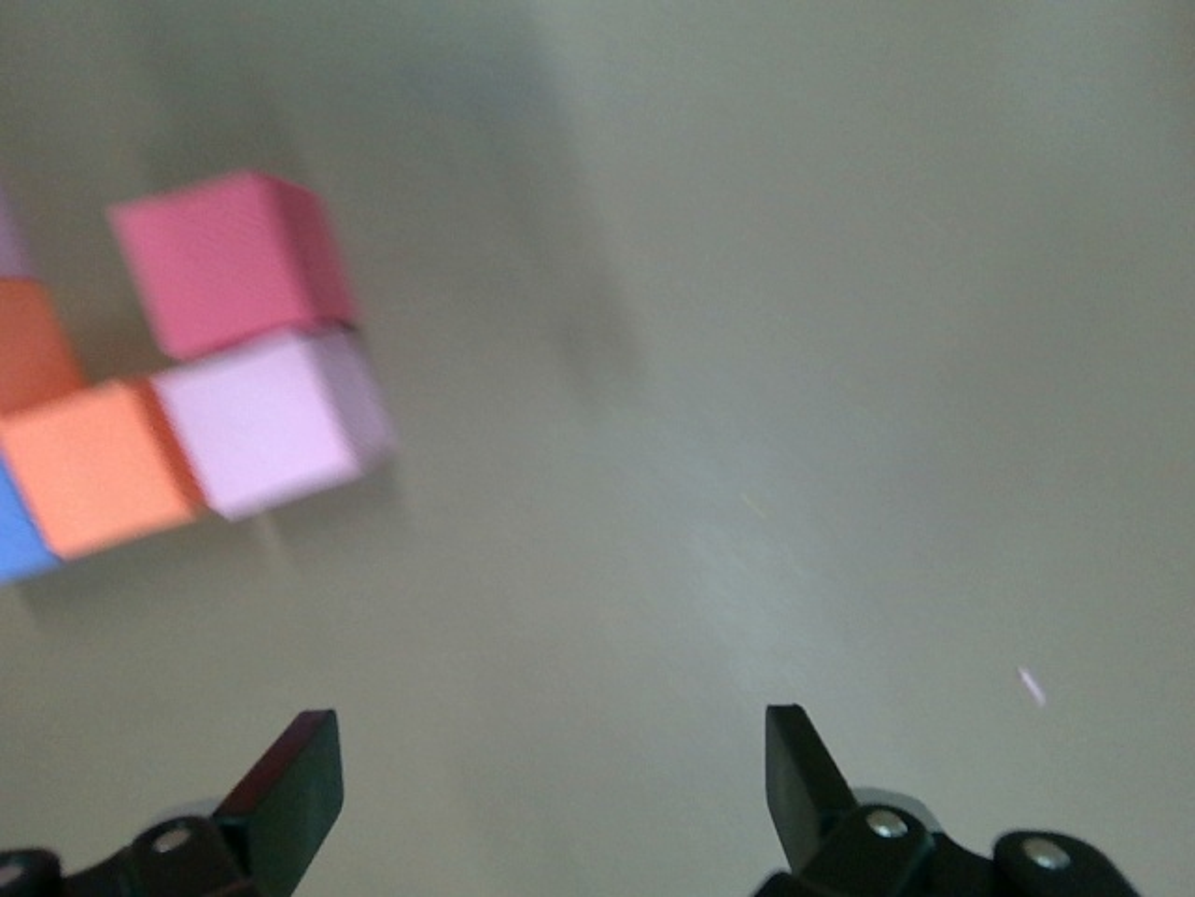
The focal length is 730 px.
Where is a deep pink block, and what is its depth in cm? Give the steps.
Location: (234, 260)
Edges: (139, 289), (331, 236)
Apparent span = sqrt((331 - 139)^2 + (289 - 236)^2) = 199 px
Real span ≈ 8.3 cm
Depth = focal length * real span / apparent span = 730 * 8.3 / 199 = 30.4 cm
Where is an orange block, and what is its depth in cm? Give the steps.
Location: (98, 462)
Edges: (73, 394), (126, 539)
Apparent span = sqrt((126 - 73)^2 + (539 - 394)^2) = 154 px
Real span ≈ 6.3 cm
Depth = focal length * real span / apparent span = 730 * 6.3 / 154 = 29.9 cm
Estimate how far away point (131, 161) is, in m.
0.331
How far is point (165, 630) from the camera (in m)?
0.376
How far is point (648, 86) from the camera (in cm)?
32.6
